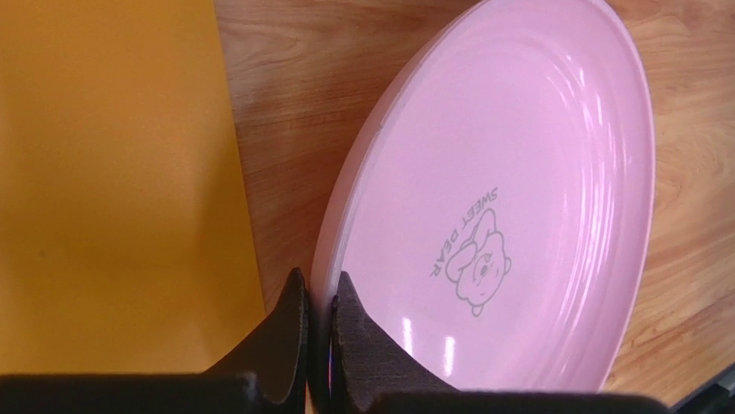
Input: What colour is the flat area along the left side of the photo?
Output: Orange-yellow
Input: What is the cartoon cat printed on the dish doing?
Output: It's a cartoon bear, not a cat
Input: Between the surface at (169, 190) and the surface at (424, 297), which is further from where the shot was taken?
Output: The surface at (424, 297).
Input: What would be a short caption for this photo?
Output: Gripper holding a plate's rim
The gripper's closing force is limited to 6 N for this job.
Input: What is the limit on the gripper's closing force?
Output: The closing force is limited to 6 N.
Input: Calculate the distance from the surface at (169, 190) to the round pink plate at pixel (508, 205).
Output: About 13.2 centimetres.
